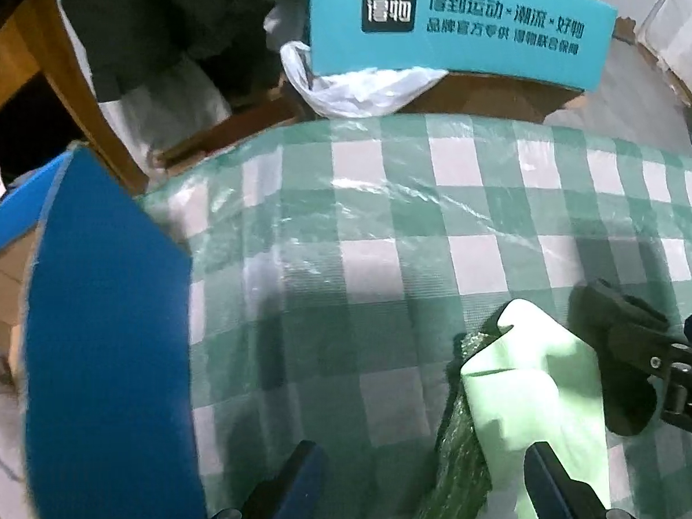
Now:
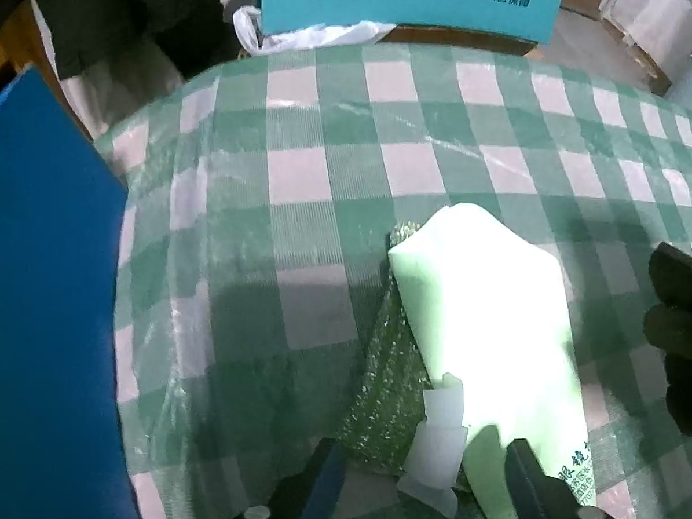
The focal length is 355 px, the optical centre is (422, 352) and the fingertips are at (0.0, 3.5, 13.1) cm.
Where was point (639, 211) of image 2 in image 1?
[676, 291]
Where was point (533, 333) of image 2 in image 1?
[575, 421]
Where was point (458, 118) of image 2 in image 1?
[520, 205]
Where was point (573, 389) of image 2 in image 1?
[602, 468]
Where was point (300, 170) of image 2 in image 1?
[373, 264]
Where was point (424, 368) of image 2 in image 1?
[485, 466]
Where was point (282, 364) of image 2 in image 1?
[366, 457]
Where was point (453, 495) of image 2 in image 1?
out of view
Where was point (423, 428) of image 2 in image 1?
[481, 511]
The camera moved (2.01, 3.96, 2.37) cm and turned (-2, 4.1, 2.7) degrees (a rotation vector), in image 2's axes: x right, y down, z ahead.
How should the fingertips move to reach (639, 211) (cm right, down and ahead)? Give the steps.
Match in image 1: (676, 291)
Lens distortion: too large to triangulate
Estimated depth ≈ 20.9 cm
Right of the camera ≈ 15.9 cm
Down from the camera ≈ -10.3 cm
Offset = (right, down, depth) − fingertips = (15.9, -10.3, 20.9) − (0.0, 3.5, 13.1) = (15.9, -13.8, 7.8) cm
Between the fingers? no
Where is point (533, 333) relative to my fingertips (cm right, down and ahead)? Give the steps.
Match in image 1: (575, 421)
Lens distortion: too large to triangulate
Estimated depth ≈ 15.2 cm
Right of the camera = (x − centre x) × depth ÷ focal length = (533 − 422) × 15.2 ÷ 355 = 4.8 cm
Down from the camera = (y − centre y) × depth ÷ focal length = (333 − 352) × 15.2 ÷ 355 = -0.8 cm
Offset = (right, down, depth) − fingertips = (4.8, -0.8, 15.2) − (0.0, 3.5, 13.1) = (4.8, -4.3, 2.1) cm
Between the fingers? no
